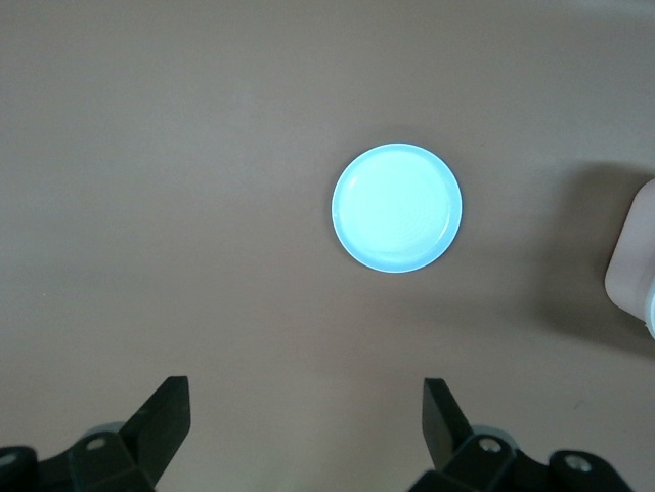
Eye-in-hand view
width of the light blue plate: 185 millimeters
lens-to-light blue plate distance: 583 millimeters
